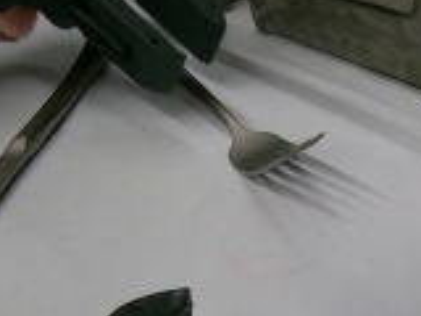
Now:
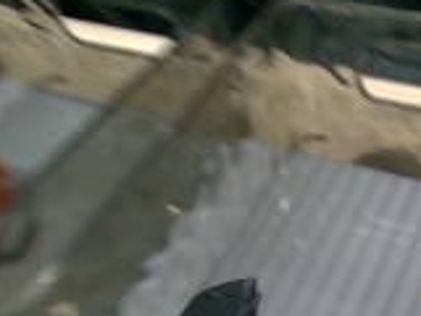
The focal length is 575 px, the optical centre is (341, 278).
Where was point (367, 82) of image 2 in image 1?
out of view
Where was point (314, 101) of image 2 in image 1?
out of view
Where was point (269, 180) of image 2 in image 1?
out of view
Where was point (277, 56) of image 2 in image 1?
out of view
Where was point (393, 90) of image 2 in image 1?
out of view
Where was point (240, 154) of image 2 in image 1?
out of view
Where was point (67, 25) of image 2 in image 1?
out of view
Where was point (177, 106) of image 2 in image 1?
out of view
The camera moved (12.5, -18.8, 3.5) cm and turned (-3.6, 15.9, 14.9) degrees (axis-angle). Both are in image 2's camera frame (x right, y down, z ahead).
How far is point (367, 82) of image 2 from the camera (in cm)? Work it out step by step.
In image 1: out of view, so can't triangulate
Estimated depth ≈ 26.8 cm
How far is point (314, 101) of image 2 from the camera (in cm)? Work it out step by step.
In image 1: out of view, so can't triangulate
Estimated depth ≈ 28.0 cm
